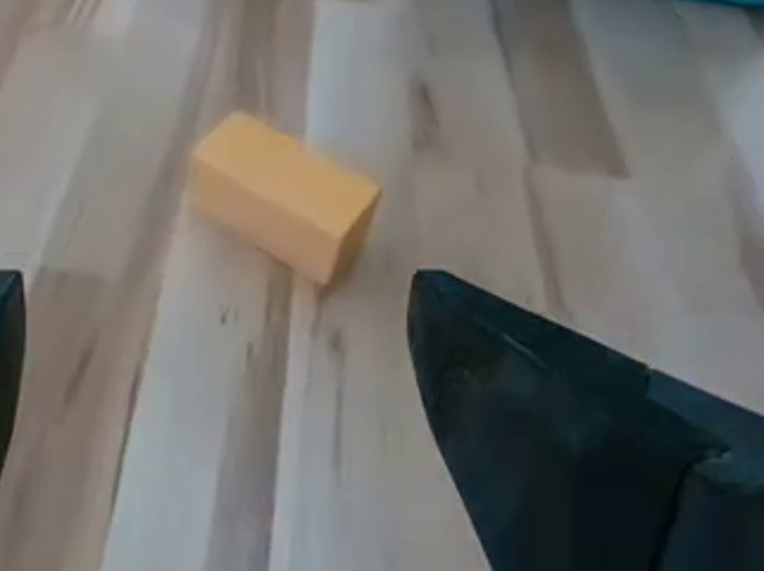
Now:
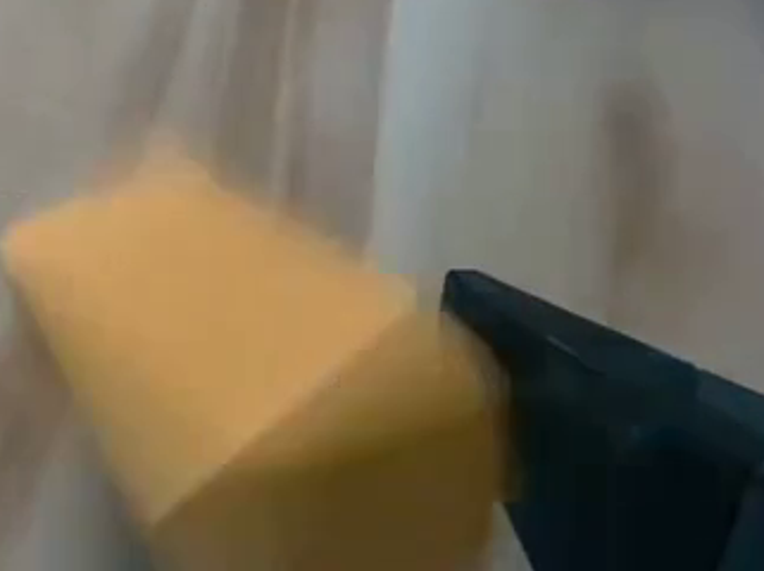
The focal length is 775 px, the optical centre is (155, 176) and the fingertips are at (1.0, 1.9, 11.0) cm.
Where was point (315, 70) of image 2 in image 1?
[275, 83]
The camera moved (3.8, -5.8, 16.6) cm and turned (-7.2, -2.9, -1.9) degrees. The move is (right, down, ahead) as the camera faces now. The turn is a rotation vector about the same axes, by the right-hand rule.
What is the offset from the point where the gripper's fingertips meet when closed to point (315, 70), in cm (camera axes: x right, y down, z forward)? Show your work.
Same point in image 1: (275, 83)
Lens distortion: small
Corrected for the turn = (275, 83) rotated by (7.2, 2.9, 1.9) degrees = (324, -14)
Shift in y = -14 − 70 = -84 px
Pixels from centre = -14 − 176 = -190 px
Depth = (focal length × move down − pixels from centre × move ahead) / shift = (775 × (-5.8) − (-190) × 16.6) / (-84) = (-4495 − (-3154)) / (-84) = -1341 / (-84) = 16.0 cm
Right of the camera = (x − centre x) × depth / focal length = (315 − 155) × 16.0 / 775 = 3.3 cm
Down from the camera = (y − centre y) × depth / focal length = (70 − 176) × 16.0 / 775 = -2.2 cm
Offset = (right, down, depth) − fingertips = (3.3, -2.2, 16.0) − (1.0, 1.9, 11.0) = (2.3, -4.1, 5.0) cm
Is that point where the fingertips would close? no
